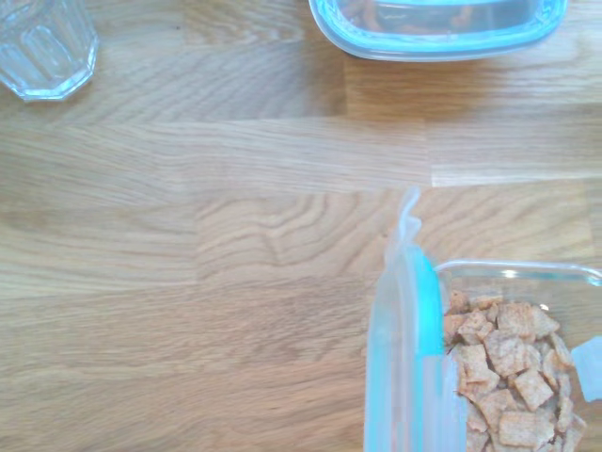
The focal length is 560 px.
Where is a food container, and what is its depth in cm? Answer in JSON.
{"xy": [393, 30], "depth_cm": 32.4}
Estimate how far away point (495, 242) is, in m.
0.360
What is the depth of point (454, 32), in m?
0.327
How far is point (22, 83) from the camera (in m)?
0.329
